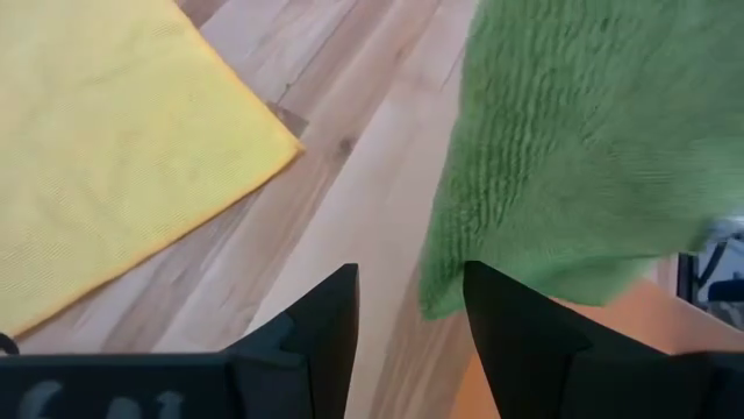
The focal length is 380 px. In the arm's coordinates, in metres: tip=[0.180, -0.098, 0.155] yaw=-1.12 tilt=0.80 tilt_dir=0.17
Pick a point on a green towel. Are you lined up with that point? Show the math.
Green towel: pixel (593, 175)
Going straight down, the gripper lands at: (325, 335)
Gap right in the picture ≈ 0.046 m
Gap up in the picture ≈ 0.026 m
Picture right, in the arm's axes = (cos(yaw), sin(yaw)) = (cos(-1.12), sin(-1.12)) = (0.436, -0.900)
Picture up, in the arm's axes = (-sin(yaw), cos(yaw)) = (0.900, 0.436)
Move = gap right × picture right + gap up × picture up = 0.046 × (0.436, -0.900) + 0.026 × (0.900, 0.436) = (0.043, -0.030) m
Goal = tip + move = (0.180, -0.098) + (0.043, -0.030) = (0.223, -0.128) m
Distance to move = √(0.043² + (-0.030)²) = 0.052 m
Lined up (within 0.02 m)? 0.052 ≥ 0.02, so no
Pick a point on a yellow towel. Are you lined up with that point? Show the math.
Yellow towel: pixel (143, 140)
Going straight down, the gripper lands at: (325, 335)
Gap right in the picture ≈ -0.145 m
Gap up in the picture ≈ 0.137 m
Picture right, in the arm's axes = (cos(yaw), sin(yaw)) = (cos(-1.12), sin(-1.12)) = (0.436, -0.900)
Picture up, in the arm's axes = (-sin(yaw), cos(yaw)) = (0.900, 0.436)
Move = gap right × picture right + gap up × picture up = -0.145 × (0.436, -0.900) + 0.137 × (0.900, 0.436) = (0.060, 0.190) m
Goal = tip + move = (0.180, -0.098) + (0.060, 0.190) = (0.240, 0.092) m
Distance to move = √(0.060² + 0.190²) = 0.199 m
Lined up (within 0.02 m)? 0.199 ≥ 0.02, so no
